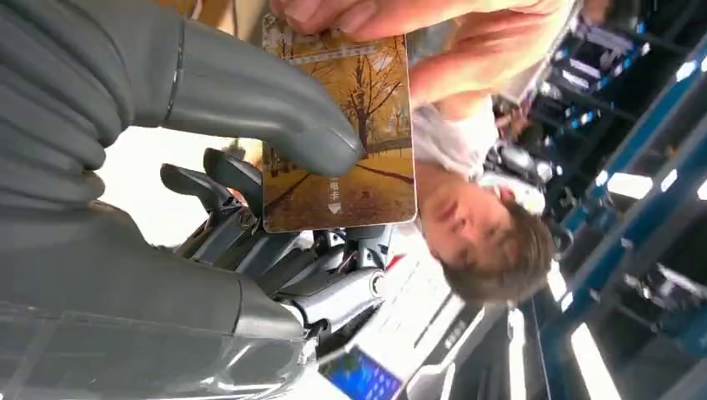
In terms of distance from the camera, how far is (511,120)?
2773 millimetres

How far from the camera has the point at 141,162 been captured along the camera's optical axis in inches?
18.91

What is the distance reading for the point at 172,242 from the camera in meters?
0.632

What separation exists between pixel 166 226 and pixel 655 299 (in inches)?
97.06

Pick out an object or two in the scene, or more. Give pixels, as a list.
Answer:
- card [380,179]

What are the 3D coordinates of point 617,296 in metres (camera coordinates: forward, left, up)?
(2.219, -1.638, -0.583)

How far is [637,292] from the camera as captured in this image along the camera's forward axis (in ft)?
6.902

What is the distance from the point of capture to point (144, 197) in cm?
51.9

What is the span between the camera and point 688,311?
6.034 ft

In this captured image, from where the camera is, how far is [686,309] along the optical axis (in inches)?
72.66

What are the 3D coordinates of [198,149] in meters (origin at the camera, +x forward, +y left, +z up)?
(0.555, 0.241, 0.082)

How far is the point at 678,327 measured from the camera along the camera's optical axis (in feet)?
6.148
